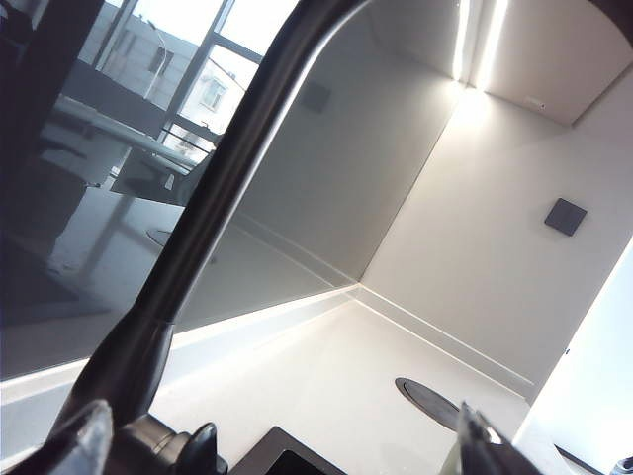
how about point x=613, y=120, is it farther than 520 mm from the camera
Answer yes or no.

yes

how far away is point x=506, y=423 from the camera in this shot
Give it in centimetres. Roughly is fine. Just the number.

92

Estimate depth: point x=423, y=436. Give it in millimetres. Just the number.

660

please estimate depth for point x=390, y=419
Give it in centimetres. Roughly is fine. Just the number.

66

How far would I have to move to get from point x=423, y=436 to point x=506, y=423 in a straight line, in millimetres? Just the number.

358

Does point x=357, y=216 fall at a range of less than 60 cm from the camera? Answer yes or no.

no

